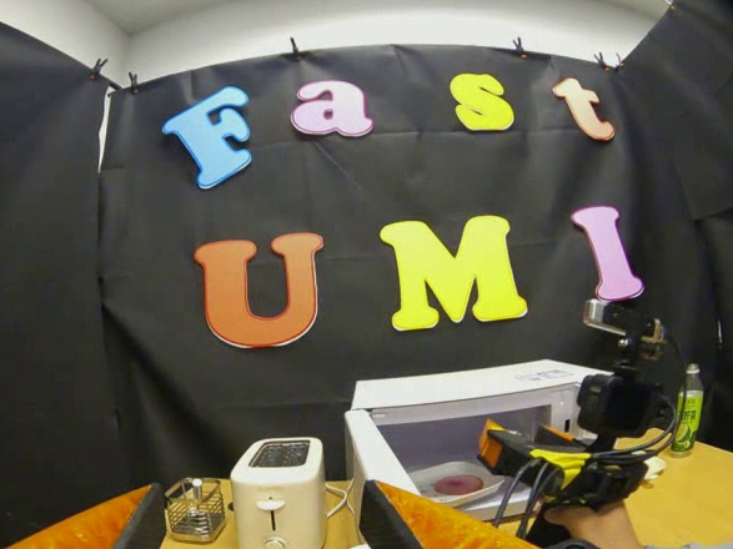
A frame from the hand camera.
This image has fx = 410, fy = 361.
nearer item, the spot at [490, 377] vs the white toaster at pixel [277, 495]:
the white toaster at pixel [277, 495]
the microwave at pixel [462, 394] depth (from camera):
529 millimetres
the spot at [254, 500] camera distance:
405 millimetres
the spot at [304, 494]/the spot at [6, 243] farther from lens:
the spot at [6, 243]
